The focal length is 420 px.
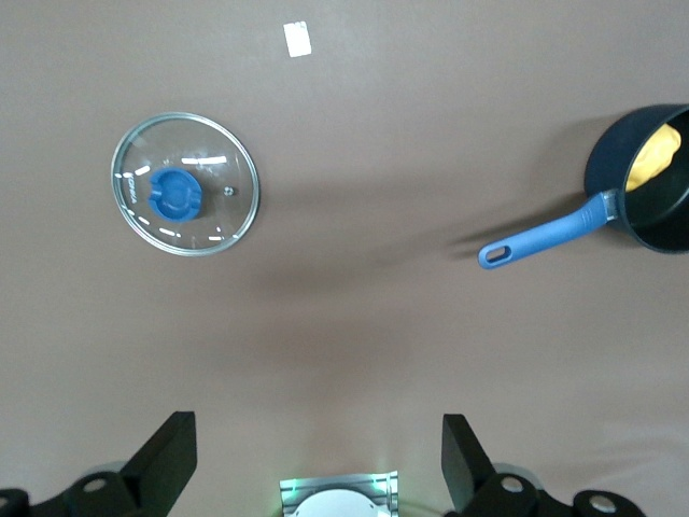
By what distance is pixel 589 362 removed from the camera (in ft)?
2.051

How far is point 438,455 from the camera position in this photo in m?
0.673

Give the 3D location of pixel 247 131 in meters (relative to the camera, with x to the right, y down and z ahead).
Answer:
(-0.117, -0.152, 0.482)

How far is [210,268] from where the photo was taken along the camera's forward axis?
538mm

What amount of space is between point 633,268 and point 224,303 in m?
0.564

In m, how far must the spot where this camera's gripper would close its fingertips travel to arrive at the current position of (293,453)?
0.551

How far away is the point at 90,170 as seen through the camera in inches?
19.14

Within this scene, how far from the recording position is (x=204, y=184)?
0.497m

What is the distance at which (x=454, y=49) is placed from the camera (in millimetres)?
464

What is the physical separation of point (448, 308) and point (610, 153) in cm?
27.1

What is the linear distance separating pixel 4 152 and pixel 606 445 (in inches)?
37.47

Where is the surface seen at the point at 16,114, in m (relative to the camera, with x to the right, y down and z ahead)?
(-0.368, -0.165, 0.460)

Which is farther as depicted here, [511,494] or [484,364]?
[484,364]

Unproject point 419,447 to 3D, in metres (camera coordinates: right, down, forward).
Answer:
(0.114, 0.295, 0.665)

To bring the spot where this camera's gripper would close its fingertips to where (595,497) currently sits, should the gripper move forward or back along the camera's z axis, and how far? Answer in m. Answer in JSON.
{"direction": "back", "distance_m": 0.066}

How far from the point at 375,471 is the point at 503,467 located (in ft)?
0.701

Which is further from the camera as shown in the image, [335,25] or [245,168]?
[245,168]

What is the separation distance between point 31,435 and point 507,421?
72.3 centimetres

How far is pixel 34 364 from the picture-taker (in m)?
0.572

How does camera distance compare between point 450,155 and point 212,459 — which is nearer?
point 450,155

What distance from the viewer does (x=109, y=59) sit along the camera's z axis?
0.446 meters

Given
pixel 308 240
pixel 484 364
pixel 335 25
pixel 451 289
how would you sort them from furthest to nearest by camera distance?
pixel 484 364 → pixel 451 289 → pixel 308 240 → pixel 335 25

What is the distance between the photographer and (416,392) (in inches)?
24.65

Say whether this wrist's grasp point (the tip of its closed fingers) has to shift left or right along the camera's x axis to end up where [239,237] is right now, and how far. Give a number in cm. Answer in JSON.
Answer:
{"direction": "left", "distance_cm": 12.4}

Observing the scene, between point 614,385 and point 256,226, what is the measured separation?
0.591m

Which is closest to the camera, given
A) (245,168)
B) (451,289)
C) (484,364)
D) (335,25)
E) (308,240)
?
(335,25)

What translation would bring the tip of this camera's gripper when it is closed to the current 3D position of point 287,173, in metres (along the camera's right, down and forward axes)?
(-0.062, -0.169, 0.337)
